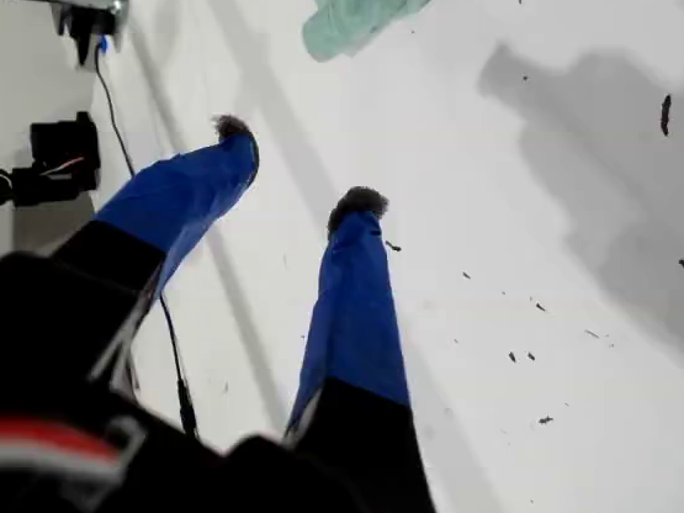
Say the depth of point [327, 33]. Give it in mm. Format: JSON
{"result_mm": 289}
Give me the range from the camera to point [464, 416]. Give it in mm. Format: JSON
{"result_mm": 252}
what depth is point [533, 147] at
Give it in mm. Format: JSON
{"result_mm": 200}
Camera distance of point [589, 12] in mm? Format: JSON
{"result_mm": 174}
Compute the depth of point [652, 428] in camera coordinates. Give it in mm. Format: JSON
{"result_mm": 183}
